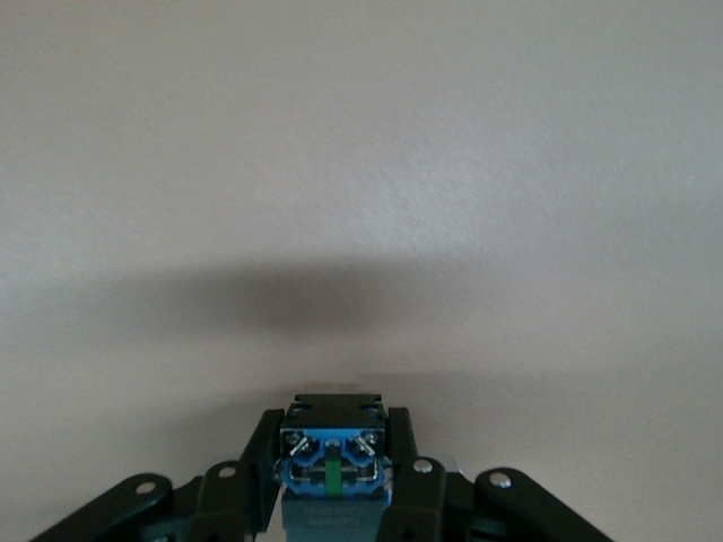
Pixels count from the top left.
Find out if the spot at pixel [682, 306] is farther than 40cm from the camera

nope

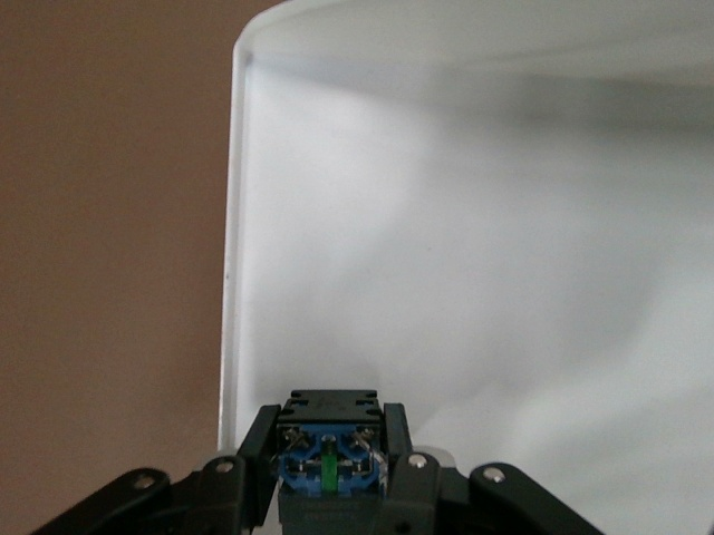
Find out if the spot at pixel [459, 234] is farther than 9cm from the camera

yep

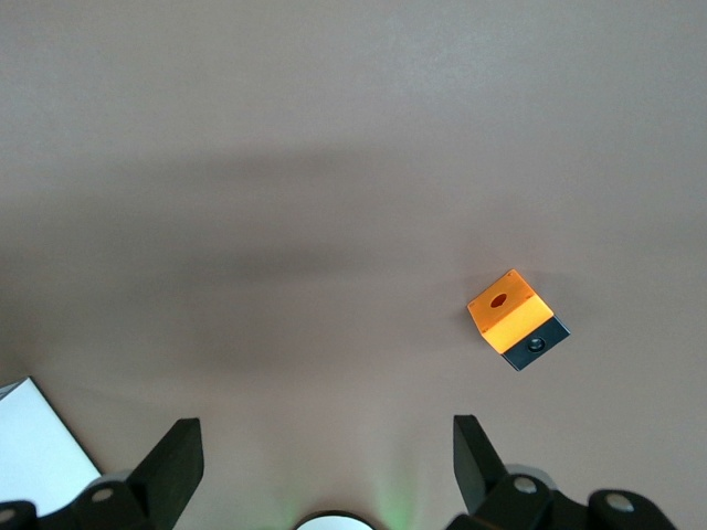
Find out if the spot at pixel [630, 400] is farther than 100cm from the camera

nope

